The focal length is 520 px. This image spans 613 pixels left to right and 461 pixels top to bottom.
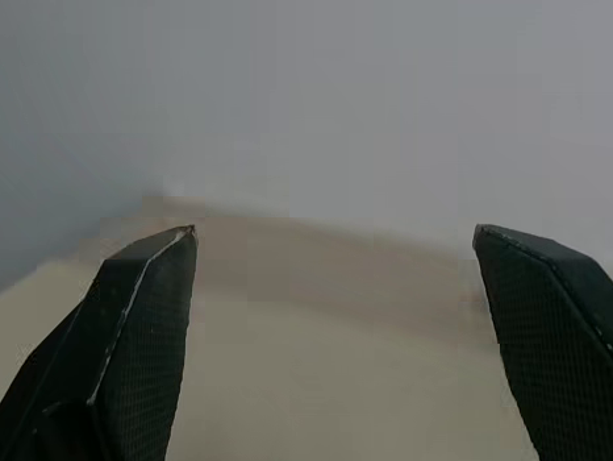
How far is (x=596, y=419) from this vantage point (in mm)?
66

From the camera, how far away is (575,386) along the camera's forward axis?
7.0 cm

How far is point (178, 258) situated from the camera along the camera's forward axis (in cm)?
9.2

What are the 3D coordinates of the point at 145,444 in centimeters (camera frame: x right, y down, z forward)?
(-2.1, 2.8, 7.0)

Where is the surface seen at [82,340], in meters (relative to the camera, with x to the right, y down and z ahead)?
(-0.028, 0.014, 0.064)

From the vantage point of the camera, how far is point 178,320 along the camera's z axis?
0.297 ft

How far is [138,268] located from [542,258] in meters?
0.059

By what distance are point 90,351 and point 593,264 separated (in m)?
0.069

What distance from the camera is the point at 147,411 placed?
0.071m

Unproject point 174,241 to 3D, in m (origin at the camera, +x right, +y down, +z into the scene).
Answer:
(-0.023, 0.002, 0.090)

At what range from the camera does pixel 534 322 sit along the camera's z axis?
0.263 feet

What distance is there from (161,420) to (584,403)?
5.8 cm

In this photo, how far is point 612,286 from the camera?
0.072m

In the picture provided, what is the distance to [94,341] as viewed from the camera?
2.49 inches

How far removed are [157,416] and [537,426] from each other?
0.183 ft

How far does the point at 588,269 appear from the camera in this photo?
0.075 metres
